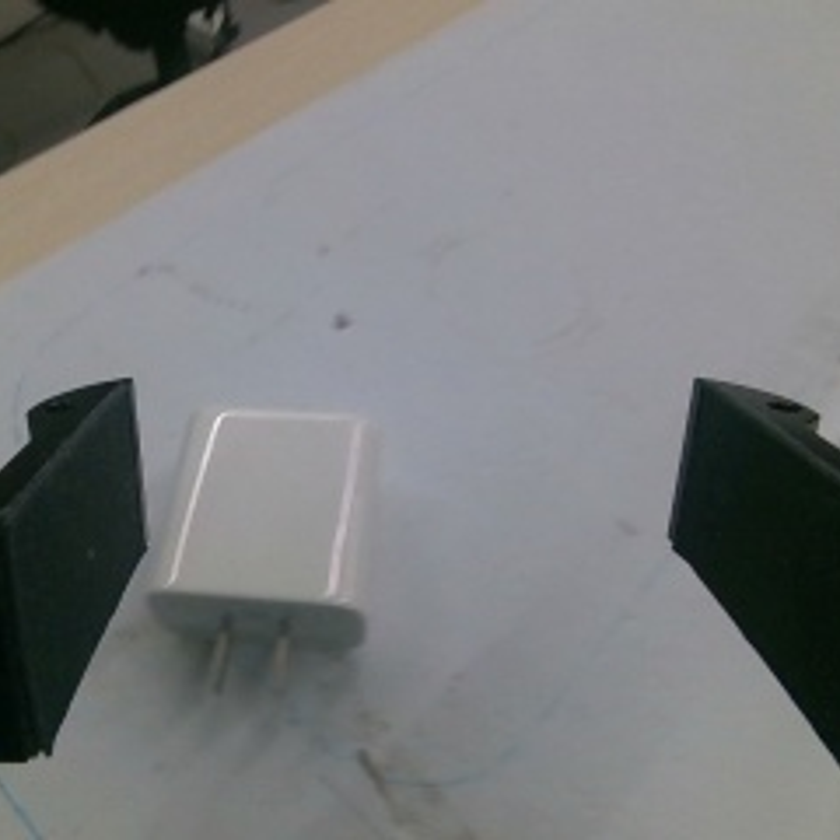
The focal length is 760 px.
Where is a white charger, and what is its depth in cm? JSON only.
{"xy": [257, 575], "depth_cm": 15.5}
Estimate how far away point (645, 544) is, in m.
0.186
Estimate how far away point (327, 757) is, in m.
0.159
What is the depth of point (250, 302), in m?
0.239
